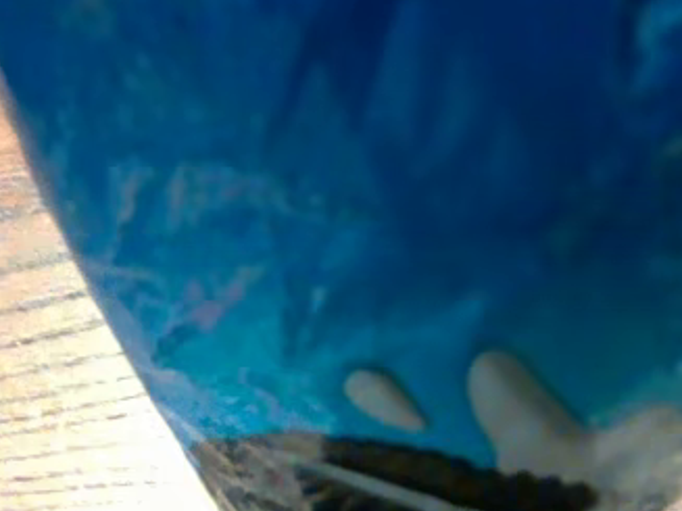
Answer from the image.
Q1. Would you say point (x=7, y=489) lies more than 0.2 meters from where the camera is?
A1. No.

